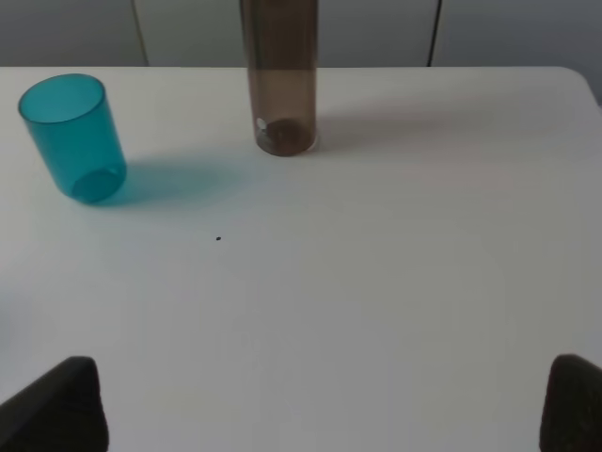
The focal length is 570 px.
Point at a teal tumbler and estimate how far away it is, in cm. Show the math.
Location: (72, 137)
Opposite edges: (51, 78), (110, 196)
Span in the image = sqrt((110 - 51)^2 + (196 - 78)^2) = 132 px
Real span ≈ 11.6 cm
Distance from the camera = focal length * real span / span in the image = 570 * 11.6 / 132 = 50.1 cm
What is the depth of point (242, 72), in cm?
67.8
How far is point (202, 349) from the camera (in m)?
0.43
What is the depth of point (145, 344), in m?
0.43
